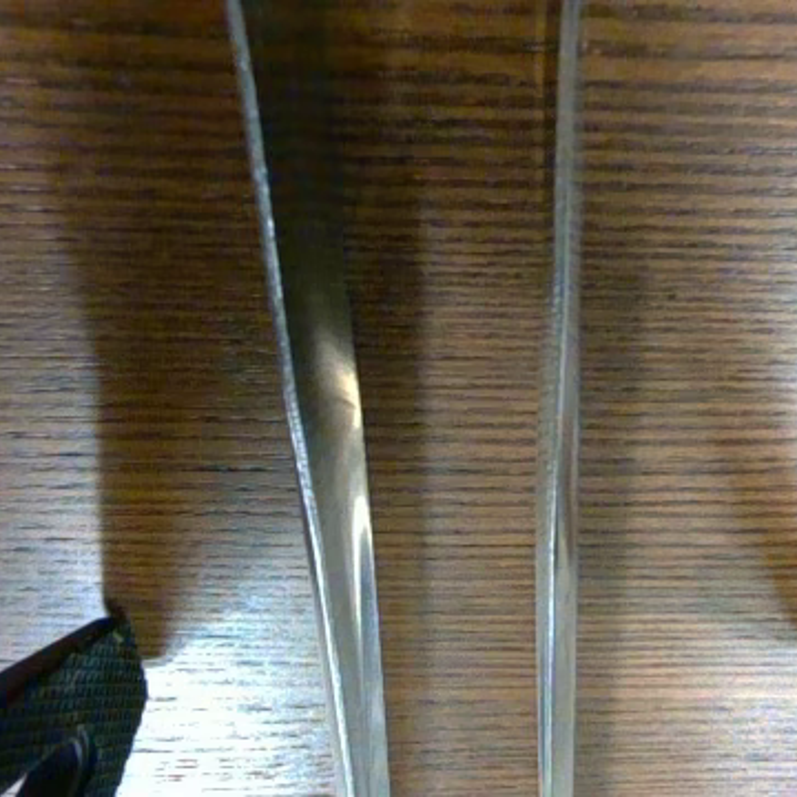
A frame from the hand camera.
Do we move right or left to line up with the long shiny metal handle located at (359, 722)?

The long shiny metal handle located at (359, 722)? left.

